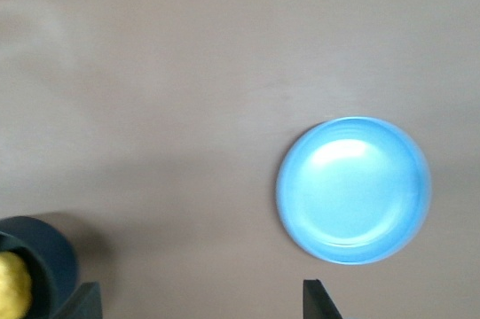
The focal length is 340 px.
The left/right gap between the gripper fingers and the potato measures 10.6 inches left.
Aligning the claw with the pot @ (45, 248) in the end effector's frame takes 8.1 inches left and 3.0 inches down.
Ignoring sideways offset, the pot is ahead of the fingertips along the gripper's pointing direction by 9.8 inches.
